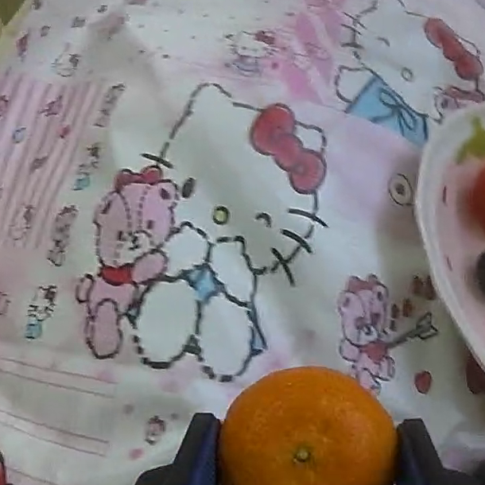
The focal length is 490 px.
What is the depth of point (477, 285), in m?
0.23
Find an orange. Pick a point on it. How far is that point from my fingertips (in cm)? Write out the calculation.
Where the fingertips would meet: at (305, 432), depth ≈ 13.1 cm
Orange: at (304, 440), depth ≈ 10.3 cm
Ahead = object depth - fingertip depth = 10.3 - 13.1 = -2.8 cm
Right of the fingertips ≈ 0.0 cm
Down from the fingertips ≈ -0.6 cm
Straight-line distance = sqrt(ahead^2 + right^2 + down^2) = sqrt((-2.8)^2 + 0.0^2 + (-0.6)^2) = 2.9 cm
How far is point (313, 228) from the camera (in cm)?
21.1
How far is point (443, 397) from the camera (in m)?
0.21
